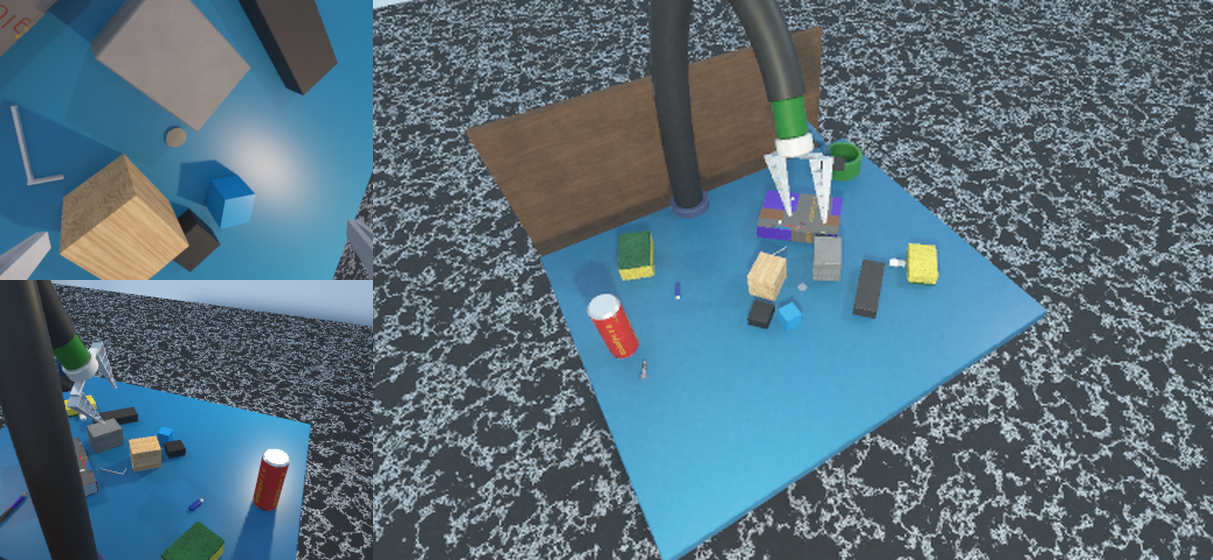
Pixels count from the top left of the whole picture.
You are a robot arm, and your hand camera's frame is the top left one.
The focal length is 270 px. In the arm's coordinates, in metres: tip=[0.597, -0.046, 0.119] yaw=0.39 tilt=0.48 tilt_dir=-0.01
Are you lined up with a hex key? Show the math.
Hex key: pixel (25, 150)
Going straight down, the gripper lands at: (128, 99)
Error right in the picture ≈ -0.072 m
Error up in the picture ≈ -0.021 m
Picture right, in the arm's axes = (cos(yaw), sin(yaw)) = (cos(0.39), sin(0.39)) = (0.925, 0.380)
Picture up, in the arm's axes = (-sin(yaw), cos(yaw)) = (-0.380, 0.925)
Move = error right × picture right + error up × picture up = -0.072 × (0.925, 0.380) + (-0.021) × (-0.380, 0.925) = (-0.059, -0.047) m
Target = tip + move = (0.597, -0.046) + (-0.059, -0.047) = (0.538, -0.093) m
Length of the move = √((-0.059)² + (-0.047)²) = 0.075 m
Lined up (within 0.02 m)? 0.075 ≥ 0.02, so no
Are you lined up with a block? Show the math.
Block: pixel (170, 52)
Going straight down, the gripper lands at: (128, 99)
Error right in the picture ≈ 0.022 m
Error up in the picture ≈ 0.042 m
Picture right, in the arm's axes = (cos(yaw), sin(yaw)) = (cos(0.39), sin(0.39)) = (0.925, 0.380)
Picture up, in the arm's axes = (-sin(yaw), cos(yaw)) = (-0.380, 0.925)
Move = error right × picture right + error up × picture up = 0.022 × (0.925, 0.380) + 0.042 × (-0.380, 0.925) = (0.004, 0.047) m
Target = tip + move = (0.597, -0.046) + (0.004, 0.047) = (0.601, 0.001) m
Length of the move = √(0.004² + 0.047²) = 0.047 m
Lined up (within 0.02 m)? 0.047 ≥ 0.02, so no
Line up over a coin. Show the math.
Coin: pixel (175, 137)
Going straight down, the gripper lands at: (128, 99)
Error right in the picture ≈ 0.032 m
Error up in the picture ≈ -0.040 m
Picture right, in the arm's axes = (cos(yaw), sin(yaw)) = (cos(0.39), sin(0.39)) = (0.925, 0.380)
Picture up, in the arm's axes = (-sin(yaw), cos(yaw)) = (-0.380, 0.925)
Move = error right × picture right + error up × picture up = 0.032 × (0.925, 0.380) + (-0.040) × (-0.380, 0.925) = (0.045, -0.025) m
Target = tip + move = (0.597, -0.046) + (0.045, -0.025) = (0.642, -0.071) m
Length of the move = √(0.045² + (-0.025)²) = 0.051 m
Lined up before moving (within 0.02 m)? 0.051 ≥ 0.02, so no
